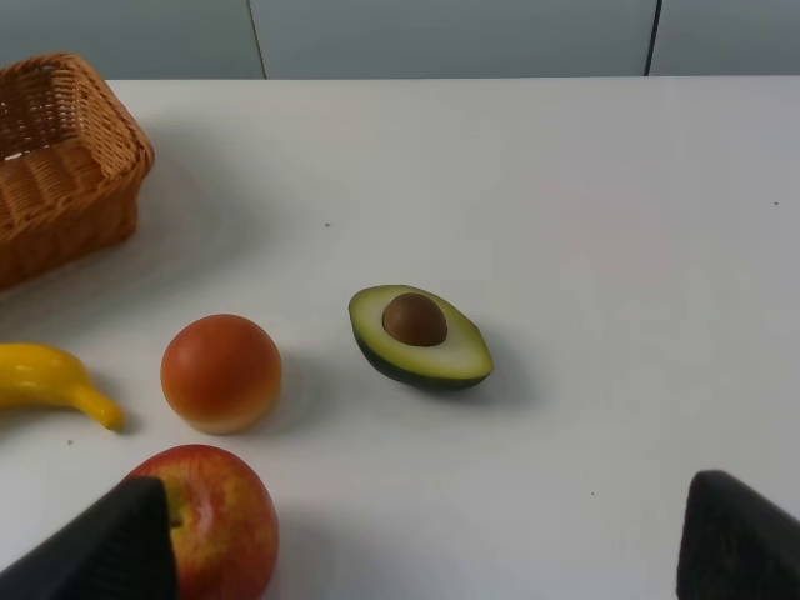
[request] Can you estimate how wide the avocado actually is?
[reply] 0.055 meters.
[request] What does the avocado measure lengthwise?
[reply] 0.084 meters.
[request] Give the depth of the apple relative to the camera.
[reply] 0.323 meters.
